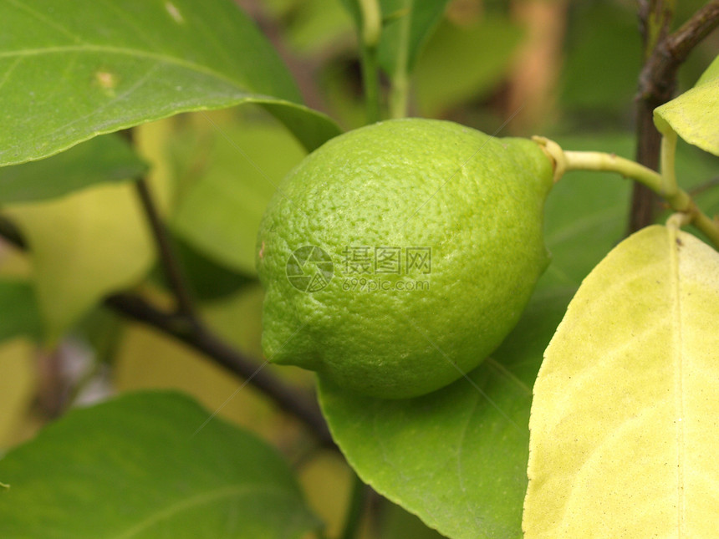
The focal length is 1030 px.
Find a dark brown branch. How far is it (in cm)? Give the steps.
Position in the image: (224, 358)
Endpoints: (114, 295), (333, 442)
Apparent size = √((333 − 114)² + (442 − 295)²) = 264 px
Physical size ≈ 8.5 cm
Distance from the camera = focal length × physical size ÷ apparent size = 1030 × 8.5 ÷ 264 = 33.2 cm
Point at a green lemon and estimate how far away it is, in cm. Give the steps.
Position in the image: (402, 254)
Endpoints: (264, 352), (543, 154)
Apparent size = √((543 − 264)² + (352 − 154)²) = 342 px
Physical size ≈ 6.8 cm
Distance from the camera = focal length × physical size ÷ apparent size = 1030 × 6.8 ÷ 342 = 20.5 cm
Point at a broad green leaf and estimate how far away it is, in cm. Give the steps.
Position in the image: (455, 434)
Endpoints: (379, 492), (568, 299)
Apparent size = √((568 − 379)² + (492 − 299)²) = 270 px
Physical size ≈ 5.7 cm
Distance from the camera = focal length × physical size ÷ apparent size = 1030 × 5.7 ÷ 270 = 21.7 cm
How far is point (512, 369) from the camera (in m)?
0.223
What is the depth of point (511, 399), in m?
0.218
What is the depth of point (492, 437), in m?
0.214
